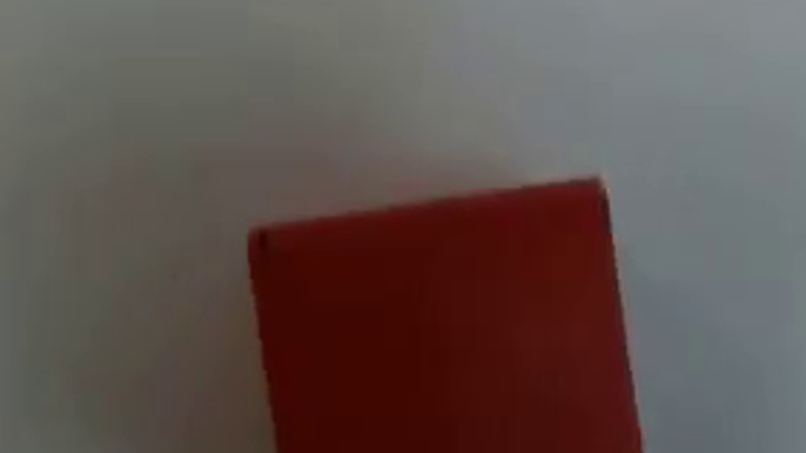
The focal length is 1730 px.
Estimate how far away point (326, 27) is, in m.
0.276
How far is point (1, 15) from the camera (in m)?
0.281
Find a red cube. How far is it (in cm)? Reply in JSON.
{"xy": [445, 337], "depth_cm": 22.5}
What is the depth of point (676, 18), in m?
0.271
